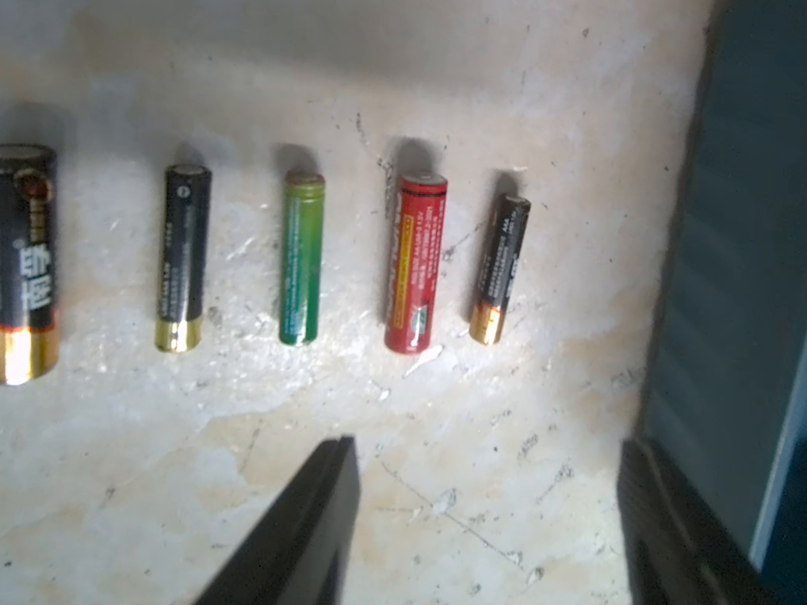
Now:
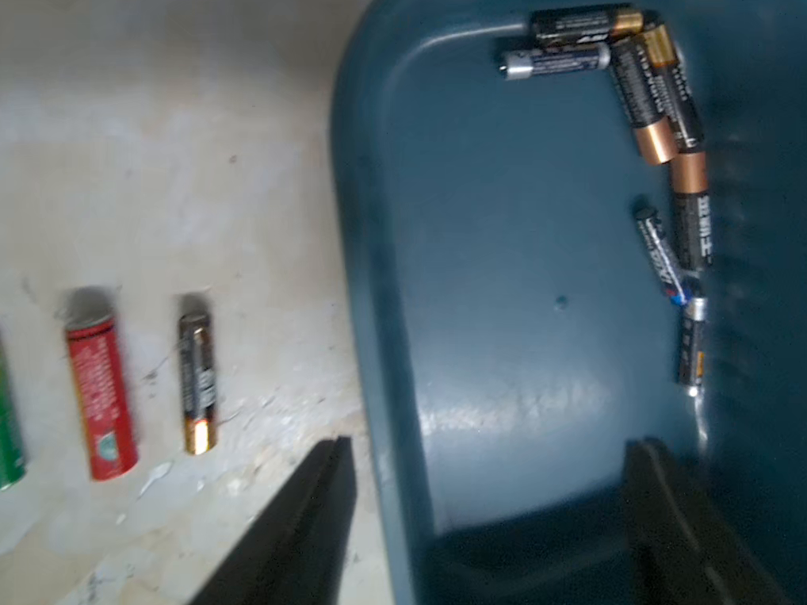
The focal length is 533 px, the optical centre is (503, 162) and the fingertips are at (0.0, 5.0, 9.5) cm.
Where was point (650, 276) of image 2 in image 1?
out of view
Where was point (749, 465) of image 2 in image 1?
out of view
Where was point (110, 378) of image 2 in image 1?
[438, 245]
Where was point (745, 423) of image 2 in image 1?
out of view
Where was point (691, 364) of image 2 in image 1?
out of view
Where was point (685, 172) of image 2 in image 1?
out of view
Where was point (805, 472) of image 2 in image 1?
out of view
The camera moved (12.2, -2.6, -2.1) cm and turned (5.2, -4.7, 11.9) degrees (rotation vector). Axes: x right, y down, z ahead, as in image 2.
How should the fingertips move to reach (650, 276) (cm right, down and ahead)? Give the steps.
Same point in image 1: out of view, so can't triangulate
Depth by eye ≈ 23.2 cm
Right of the camera ≈ 6.4 cm
Down from the camera ≈ 4.7 cm
Offset = (right, down, depth) − fingertips = (6.4, 4.7, 23.2) − (0.0, 5.0, 9.5) = (6.4, -0.3, 13.7) cm
Between the fingers? no
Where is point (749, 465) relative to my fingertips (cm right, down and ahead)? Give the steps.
Same point in image 1: out of view, so can't triangulate
Depth by eye ≈ 23.2 cm
Right of the camera ≈ 10.8 cm
Down from the camera ≈ 12.4 cm
Offset = (right, down, depth) − fingertips = (10.8, 12.4, 23.2) − (0.0, 5.0, 9.5) = (10.8, 7.4, 13.7) cm
Between the fingers? no
